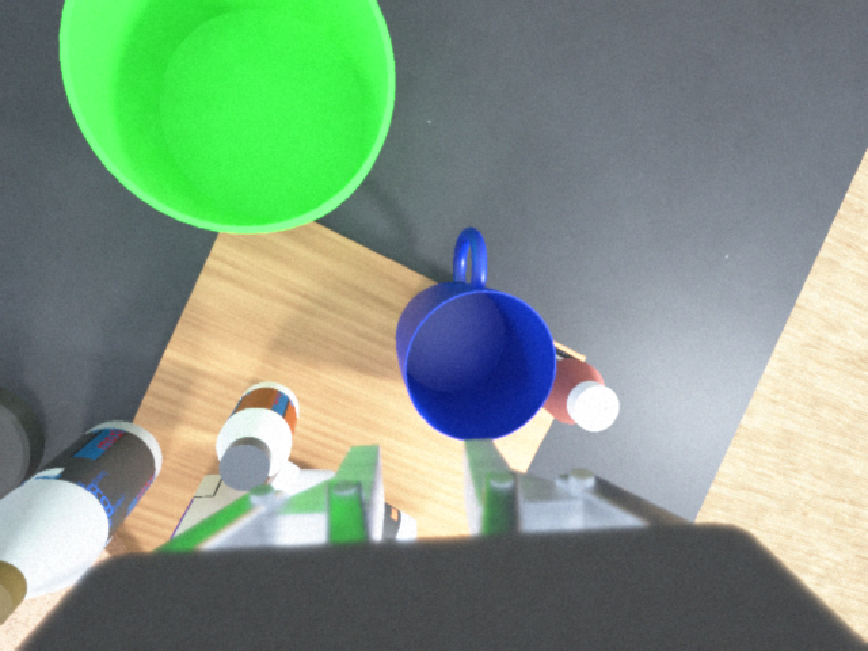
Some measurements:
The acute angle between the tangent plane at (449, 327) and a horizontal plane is 0°.
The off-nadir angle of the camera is 14°.
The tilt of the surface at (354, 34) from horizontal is 86°.
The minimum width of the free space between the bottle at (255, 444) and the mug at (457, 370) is 3 in.
